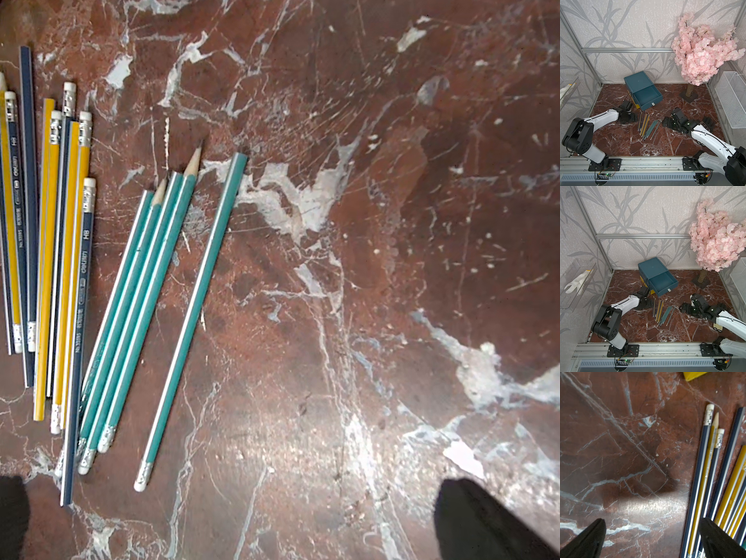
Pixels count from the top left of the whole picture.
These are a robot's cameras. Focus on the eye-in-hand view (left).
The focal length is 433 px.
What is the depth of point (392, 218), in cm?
18.4
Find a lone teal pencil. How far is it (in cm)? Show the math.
Position in the image: (195, 312)
Edge pixels: (141, 490), (241, 152)
Size in pixels = sqrt((241 - 141)^2 + (490 - 152)^2) = 352 px
Real size ≈ 18.7 cm
Distance = focal length * real size / size in pixels = 433 * 18.7 / 352 = 23.0 cm
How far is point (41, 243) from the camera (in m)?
0.284
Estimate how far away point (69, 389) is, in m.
0.268
